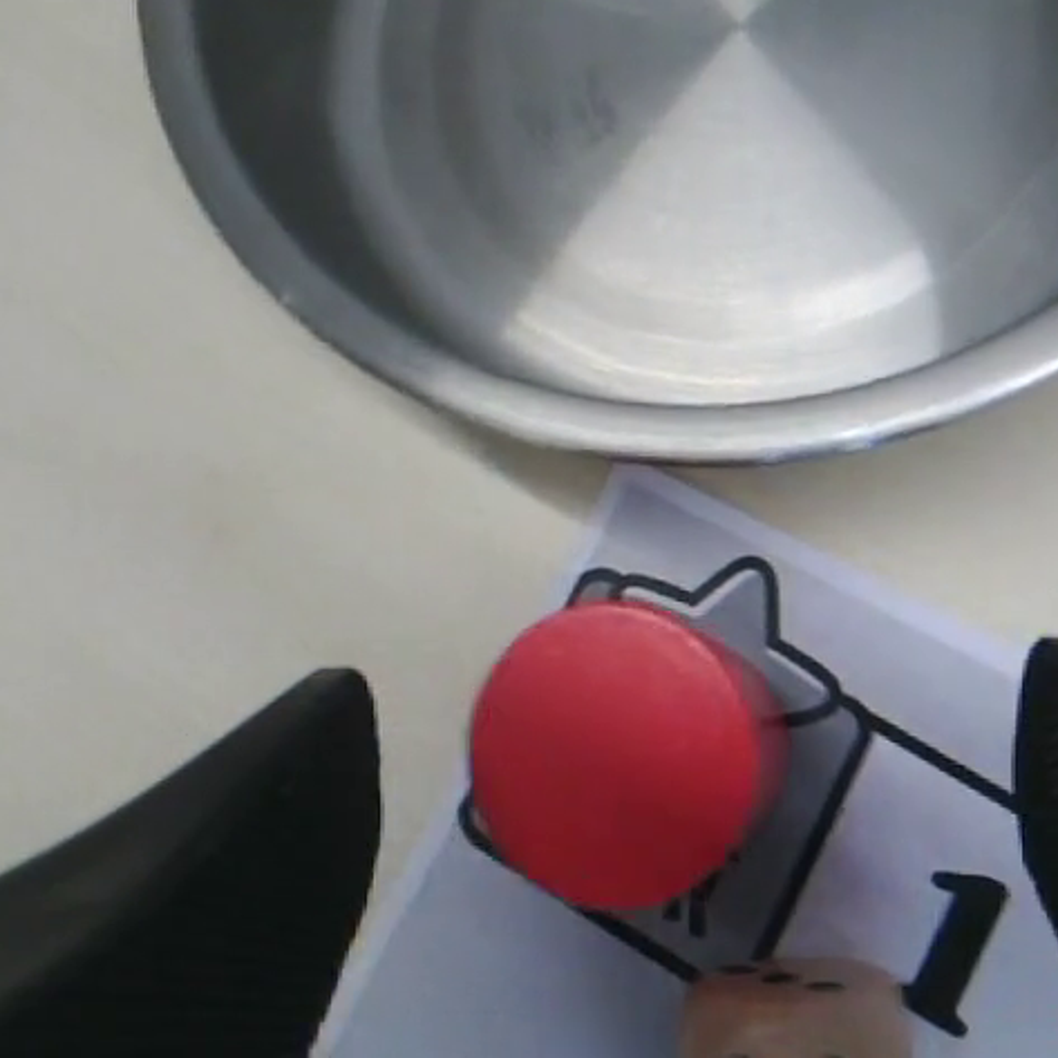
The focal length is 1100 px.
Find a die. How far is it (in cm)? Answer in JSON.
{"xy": [799, 1016], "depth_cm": 13.9}
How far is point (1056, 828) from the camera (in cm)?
10.8
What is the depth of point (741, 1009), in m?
0.142
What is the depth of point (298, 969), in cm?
9.7
